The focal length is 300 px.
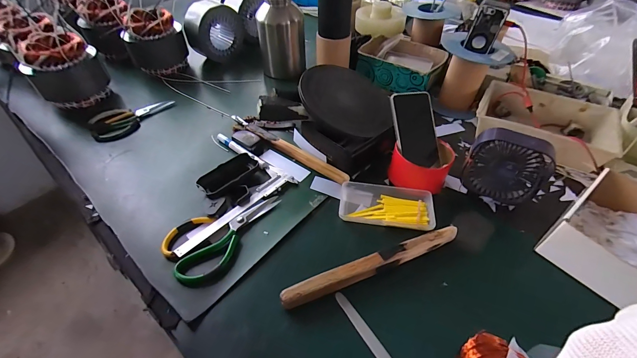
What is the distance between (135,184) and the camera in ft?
1.912

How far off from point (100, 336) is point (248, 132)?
3.580ft

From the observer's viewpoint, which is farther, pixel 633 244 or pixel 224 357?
pixel 633 244

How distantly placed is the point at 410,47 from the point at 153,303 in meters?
0.838

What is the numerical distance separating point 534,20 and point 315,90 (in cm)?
102.8

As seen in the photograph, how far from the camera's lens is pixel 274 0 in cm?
74.5

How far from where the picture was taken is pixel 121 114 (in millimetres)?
729

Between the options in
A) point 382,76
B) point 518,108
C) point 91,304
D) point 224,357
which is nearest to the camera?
point 224,357

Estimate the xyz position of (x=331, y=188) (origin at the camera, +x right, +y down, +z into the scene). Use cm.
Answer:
(2.4, 1.7, 54.3)

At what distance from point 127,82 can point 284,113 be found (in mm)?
608

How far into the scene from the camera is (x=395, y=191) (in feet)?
1.754

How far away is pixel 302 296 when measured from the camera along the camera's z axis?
1.295 ft

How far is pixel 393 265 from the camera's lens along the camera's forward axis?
1.455 ft

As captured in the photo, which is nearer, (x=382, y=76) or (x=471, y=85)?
(x=471, y=85)

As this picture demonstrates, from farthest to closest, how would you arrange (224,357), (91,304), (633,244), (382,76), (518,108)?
1. (91,304)
2. (382,76)
3. (518,108)
4. (633,244)
5. (224,357)

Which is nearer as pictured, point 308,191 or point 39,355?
point 308,191

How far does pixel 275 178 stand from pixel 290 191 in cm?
4.2

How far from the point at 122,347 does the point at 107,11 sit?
3.807 ft

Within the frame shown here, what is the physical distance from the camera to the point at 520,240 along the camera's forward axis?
47.9 centimetres

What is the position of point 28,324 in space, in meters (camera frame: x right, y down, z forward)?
(-1.100, 0.550, 1.127)

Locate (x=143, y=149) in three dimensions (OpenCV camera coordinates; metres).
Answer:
(-0.395, -0.068, 0.673)

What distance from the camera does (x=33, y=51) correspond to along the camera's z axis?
27.53 inches

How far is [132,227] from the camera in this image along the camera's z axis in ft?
1.619
